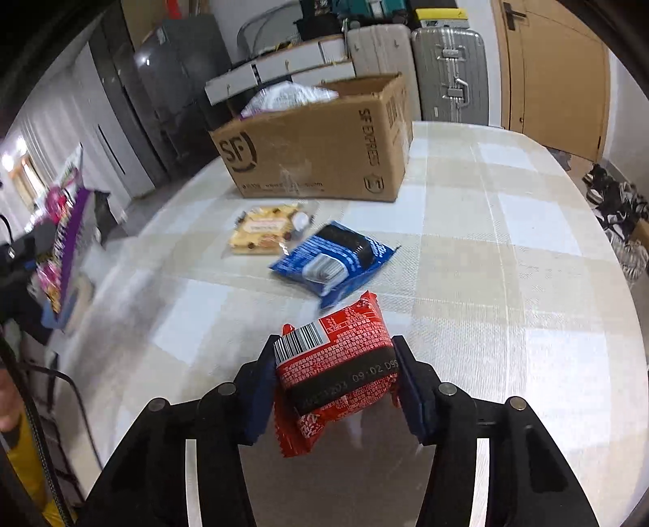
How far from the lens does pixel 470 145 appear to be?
1.018 feet

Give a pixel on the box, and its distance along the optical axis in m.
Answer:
(316, 150), 0.226 m

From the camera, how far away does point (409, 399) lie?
0.268ft

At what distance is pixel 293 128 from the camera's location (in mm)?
213

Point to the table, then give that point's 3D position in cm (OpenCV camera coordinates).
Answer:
[507,284], at (13.0, 0.3, 15.6)

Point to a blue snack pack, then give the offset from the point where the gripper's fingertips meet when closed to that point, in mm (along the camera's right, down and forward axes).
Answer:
[333, 260], offset (-2, -50, 42)

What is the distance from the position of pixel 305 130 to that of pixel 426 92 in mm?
1338

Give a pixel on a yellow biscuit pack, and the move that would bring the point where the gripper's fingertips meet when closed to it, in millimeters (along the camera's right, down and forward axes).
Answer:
(264, 231), offset (-73, -86, 115)

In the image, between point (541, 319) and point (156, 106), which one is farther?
point (156, 106)

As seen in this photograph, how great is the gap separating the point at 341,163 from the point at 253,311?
164 mm

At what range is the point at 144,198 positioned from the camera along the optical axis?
2.652m

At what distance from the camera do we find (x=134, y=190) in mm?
2559

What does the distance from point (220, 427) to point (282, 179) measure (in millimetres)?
276

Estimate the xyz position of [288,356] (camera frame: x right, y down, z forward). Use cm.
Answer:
(-2.0, 3.3, 10.3)

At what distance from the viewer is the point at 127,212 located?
2641 millimetres

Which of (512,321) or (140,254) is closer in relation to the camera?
(512,321)

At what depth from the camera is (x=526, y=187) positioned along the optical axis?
0.222 meters

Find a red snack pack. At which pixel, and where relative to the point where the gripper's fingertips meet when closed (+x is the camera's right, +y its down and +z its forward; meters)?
(337, 365), offset (0.000, -0.002, -0.032)

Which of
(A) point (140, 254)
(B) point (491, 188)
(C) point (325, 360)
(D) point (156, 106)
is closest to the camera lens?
(C) point (325, 360)

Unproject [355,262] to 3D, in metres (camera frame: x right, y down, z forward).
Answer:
(0.014, -0.012, 0.169)

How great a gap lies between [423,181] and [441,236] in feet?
0.320

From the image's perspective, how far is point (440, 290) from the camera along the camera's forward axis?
0.554ft
